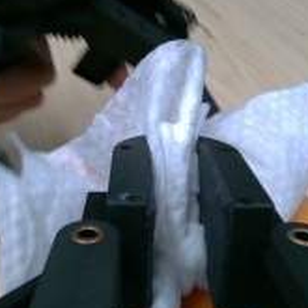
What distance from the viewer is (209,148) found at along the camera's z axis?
0.307 ft

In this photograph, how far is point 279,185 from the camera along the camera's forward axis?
0.11 m

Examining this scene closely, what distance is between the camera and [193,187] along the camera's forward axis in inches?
3.74

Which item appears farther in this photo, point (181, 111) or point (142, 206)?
point (181, 111)

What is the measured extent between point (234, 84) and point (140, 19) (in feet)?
0.54

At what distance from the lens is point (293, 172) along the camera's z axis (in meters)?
0.11

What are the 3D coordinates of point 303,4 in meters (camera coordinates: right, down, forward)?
(0.154, -0.154, 0.422)

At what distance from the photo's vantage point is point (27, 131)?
0.29 metres

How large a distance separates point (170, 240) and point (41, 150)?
0.21 metres

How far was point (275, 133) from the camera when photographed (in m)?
0.10

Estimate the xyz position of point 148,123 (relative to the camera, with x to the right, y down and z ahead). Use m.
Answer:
(-0.002, -0.008, 0.108)

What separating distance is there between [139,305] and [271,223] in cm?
2.8

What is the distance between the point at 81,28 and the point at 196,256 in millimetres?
115

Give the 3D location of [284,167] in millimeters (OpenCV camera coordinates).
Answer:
(33, 3, 104)

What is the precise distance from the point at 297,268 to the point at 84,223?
0.113 feet

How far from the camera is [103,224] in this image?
6.9cm

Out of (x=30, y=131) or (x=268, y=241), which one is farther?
(x=30, y=131)

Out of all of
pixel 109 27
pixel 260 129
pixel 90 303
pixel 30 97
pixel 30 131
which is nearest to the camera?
pixel 90 303

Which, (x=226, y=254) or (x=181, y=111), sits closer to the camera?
(x=226, y=254)

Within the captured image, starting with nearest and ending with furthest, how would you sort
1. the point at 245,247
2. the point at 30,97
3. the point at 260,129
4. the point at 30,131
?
the point at 245,247 → the point at 260,129 → the point at 30,97 → the point at 30,131

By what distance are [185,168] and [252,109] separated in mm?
29

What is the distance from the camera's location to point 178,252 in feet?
0.29

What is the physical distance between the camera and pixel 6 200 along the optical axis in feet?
0.30
